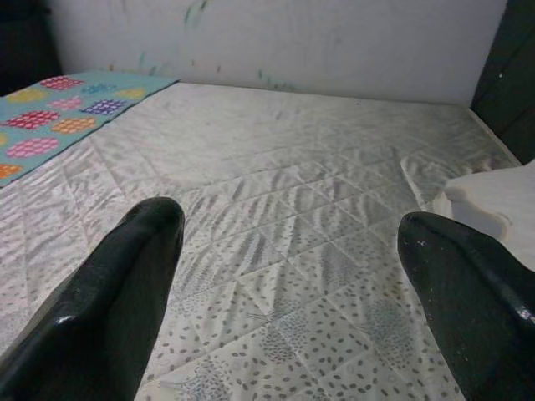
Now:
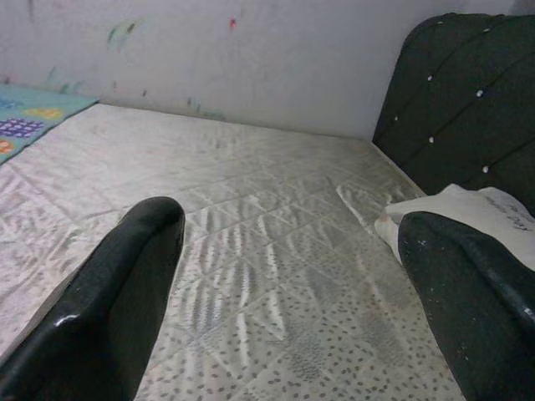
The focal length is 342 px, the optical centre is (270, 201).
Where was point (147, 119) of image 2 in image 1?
[218, 93]
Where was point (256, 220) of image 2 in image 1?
[288, 192]
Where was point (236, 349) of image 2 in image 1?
[214, 316]
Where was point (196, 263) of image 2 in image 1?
[208, 229]
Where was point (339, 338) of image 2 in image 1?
[332, 323]
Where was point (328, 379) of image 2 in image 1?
[299, 364]
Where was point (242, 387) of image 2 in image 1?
[204, 353]
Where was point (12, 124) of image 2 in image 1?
[103, 103]
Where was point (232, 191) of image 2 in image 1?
[275, 162]
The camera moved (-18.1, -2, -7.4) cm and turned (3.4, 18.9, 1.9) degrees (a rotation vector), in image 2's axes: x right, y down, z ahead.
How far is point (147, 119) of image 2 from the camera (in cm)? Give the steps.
Same point in image 1: (218, 93)
Lens distortion: small
Without the rotation = (218, 93) rotated by (-3.4, -18.9, -1.9) degrees = (90, 108)
Disparity in x = 90 - 147 = -57 px
Pixels from centre = 90 - 270 = -180 px
Depth = (focal length · move right - pixels from centre · move ahead) / disparity = (342 · (-18.1) - (-180) · (-7.4)) / (-57) = (-6190.2 - 1332) / (-57) = -7522.2 / (-57) = 132.0 cm
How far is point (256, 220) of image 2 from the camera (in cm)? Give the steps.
Same point in image 1: (288, 192)
Lens distortion: small
Without the rotation = (288, 192) rotated by (-3.4, -18.9, -1.9) degrees = (173, 214)
Disparity in x = 173 - 256 = -83 px
Pixels from centre = 173 - 270 = -97 px
Depth = (focal length · move right - pixels from centre · move ahead) / disparity = (342 · (-18.1) - (-97) · (-7.4)) / (-83) = (-6190.2 - 717.8) / (-83) = -6908 / (-83) = 83.2 cm
